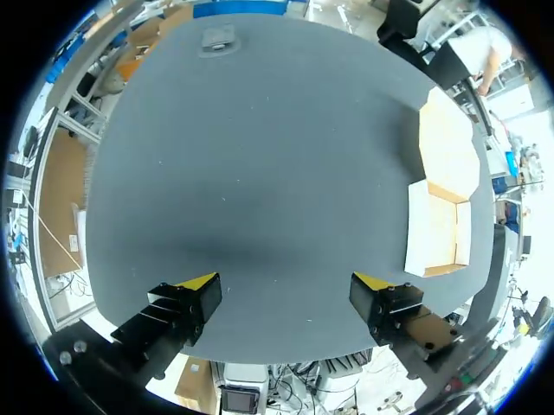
What depth would a depth sensor at the camera report for the point at (238,92)?
a: 0.213 m b: 0.403 m
a
the depth at the point at (274,334)?
a: 0.201 m b: 0.387 m c: 0.054 m d: 0.105 m
a
hey which is further back, the point at (213,156) or the point at (404,180)
a: the point at (404,180) b: the point at (213,156)
a
how far away is the point at (131,239) from the camera in this shot
a: 0.177 m b: 0.249 m
a
What's the z-distance of the point at (261,290) from the camera?
a: 0.056 m b: 0.385 m c: 0.107 m d: 0.203 m
d
Checking: how far is the point at (270,363) from my camera right now?
a: 0.129 m b: 0.197 m
b
